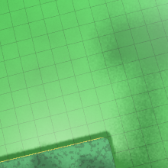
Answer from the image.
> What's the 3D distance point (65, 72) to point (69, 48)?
0.018 meters.
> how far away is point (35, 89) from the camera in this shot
0.225 meters.
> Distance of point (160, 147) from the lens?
0.218 meters.
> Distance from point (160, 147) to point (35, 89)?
0.095 meters.
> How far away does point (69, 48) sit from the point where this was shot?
0.229 meters.
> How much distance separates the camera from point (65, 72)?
0.226 meters.
